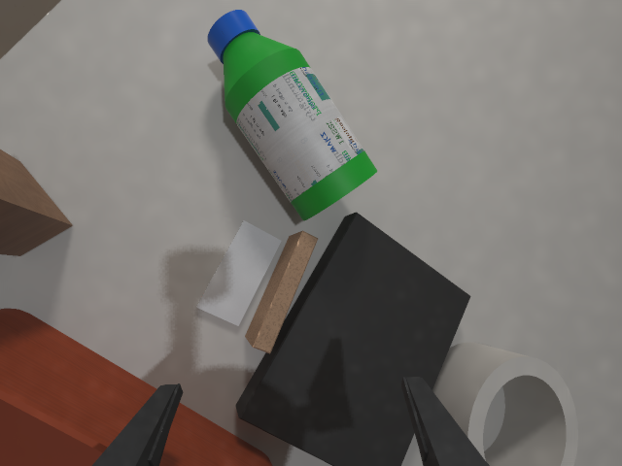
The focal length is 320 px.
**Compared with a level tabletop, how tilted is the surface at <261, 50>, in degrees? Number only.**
33

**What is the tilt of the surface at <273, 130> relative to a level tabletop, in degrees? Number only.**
49

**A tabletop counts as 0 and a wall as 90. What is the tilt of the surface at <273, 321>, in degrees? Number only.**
0

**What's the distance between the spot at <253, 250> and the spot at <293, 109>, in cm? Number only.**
9

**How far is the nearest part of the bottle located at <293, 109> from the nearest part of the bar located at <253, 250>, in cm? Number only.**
2

